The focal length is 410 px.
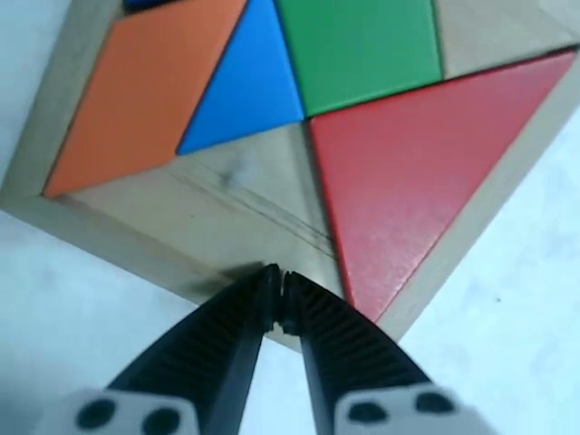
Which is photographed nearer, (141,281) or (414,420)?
(414,420)

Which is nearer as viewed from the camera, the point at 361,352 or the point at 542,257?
the point at 361,352

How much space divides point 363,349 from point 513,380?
10.4 centimetres

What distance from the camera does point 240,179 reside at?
133mm

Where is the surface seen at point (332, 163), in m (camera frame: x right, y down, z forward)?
(0.011, -0.017, 0.128)

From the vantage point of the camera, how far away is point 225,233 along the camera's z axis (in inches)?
5.46

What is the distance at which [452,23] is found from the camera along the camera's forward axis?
11.6 centimetres

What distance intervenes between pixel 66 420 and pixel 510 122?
135 mm

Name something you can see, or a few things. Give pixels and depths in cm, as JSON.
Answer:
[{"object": "square wooden tray", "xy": [119, 237], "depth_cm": 13.5}, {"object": "glossy red triangle", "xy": [426, 173], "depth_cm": 13.1}]

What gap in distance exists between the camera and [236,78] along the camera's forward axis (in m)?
0.116

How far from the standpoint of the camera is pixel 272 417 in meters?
0.162

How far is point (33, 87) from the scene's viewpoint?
11.7cm

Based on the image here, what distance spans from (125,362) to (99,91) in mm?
94

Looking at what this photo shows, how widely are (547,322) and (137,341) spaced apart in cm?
15.2

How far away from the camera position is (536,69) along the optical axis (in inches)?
4.74

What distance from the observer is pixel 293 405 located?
0.526 ft

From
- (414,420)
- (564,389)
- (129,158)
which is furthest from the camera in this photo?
(564,389)

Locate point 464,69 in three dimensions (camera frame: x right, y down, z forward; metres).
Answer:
(0.049, -0.044, 0.121)
